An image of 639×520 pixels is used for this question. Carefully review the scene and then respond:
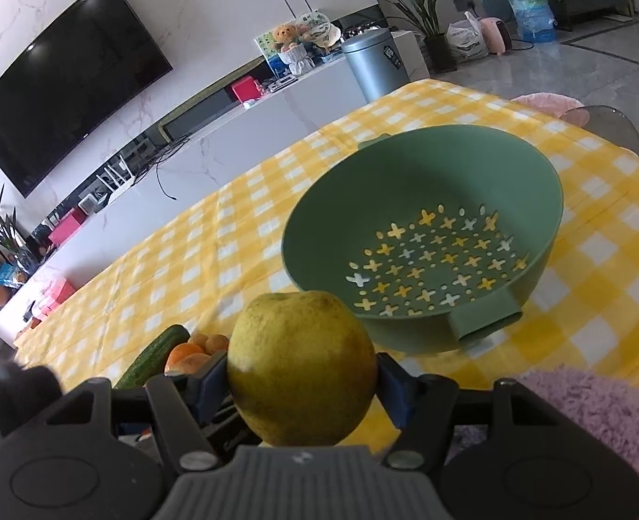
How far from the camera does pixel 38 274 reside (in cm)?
171.8

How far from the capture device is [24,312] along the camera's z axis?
1788 millimetres

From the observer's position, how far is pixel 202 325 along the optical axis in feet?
1.182

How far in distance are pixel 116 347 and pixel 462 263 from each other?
0.435 metres

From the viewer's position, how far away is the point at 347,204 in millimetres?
309

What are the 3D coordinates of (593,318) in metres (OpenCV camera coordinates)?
(0.186, 0.037, 0.184)

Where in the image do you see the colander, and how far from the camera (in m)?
[421, 193], 0.315 m

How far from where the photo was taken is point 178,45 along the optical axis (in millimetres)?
1524

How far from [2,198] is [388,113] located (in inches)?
95.05

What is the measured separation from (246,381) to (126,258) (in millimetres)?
632

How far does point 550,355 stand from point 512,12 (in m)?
2.669

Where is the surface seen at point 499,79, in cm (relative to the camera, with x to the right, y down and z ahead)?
(91.0, -91.0, 144.3)

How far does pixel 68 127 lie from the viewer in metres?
1.496

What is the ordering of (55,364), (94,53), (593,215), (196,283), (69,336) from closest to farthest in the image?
(593,215)
(196,283)
(55,364)
(69,336)
(94,53)

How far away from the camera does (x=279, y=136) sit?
1.722 m

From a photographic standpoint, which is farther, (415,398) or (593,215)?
(593,215)

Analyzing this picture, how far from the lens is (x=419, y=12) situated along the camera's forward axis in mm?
1584

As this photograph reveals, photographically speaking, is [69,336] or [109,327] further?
[69,336]
